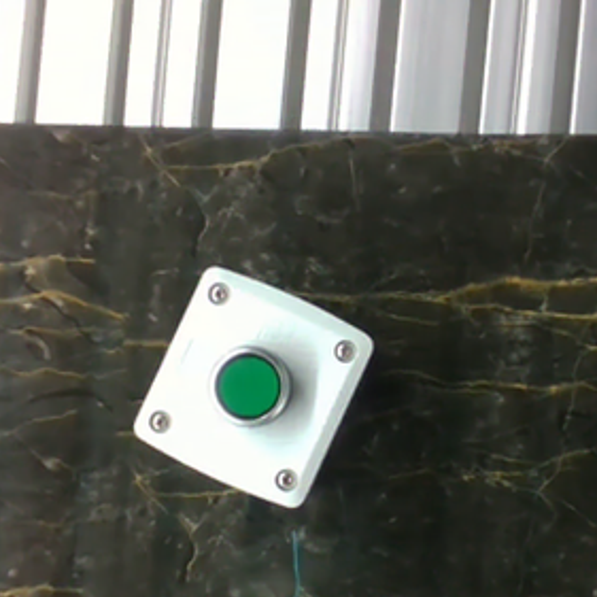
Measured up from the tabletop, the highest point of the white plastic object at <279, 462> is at 7.3 cm.
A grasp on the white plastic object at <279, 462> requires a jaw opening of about 6.8 cm.
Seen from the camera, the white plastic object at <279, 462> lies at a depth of 35.2 cm.
